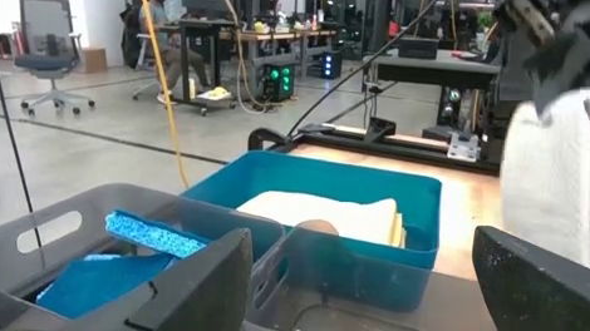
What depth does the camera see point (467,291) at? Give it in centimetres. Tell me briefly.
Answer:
Looking through the camera, point (467,291) is about 31.0 centimetres away.
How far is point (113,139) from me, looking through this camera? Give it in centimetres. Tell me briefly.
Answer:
Point (113,139) is at a depth of 340.1 centimetres.
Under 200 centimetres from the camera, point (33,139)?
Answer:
No.
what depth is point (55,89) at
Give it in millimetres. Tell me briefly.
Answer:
Along the camera's viewing axis, point (55,89) is 4466 millimetres out.
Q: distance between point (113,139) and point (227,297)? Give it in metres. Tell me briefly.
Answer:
The vector from point (113,139) to point (227,297) has a length of 3.626 metres.
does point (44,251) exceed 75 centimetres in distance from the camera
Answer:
No.
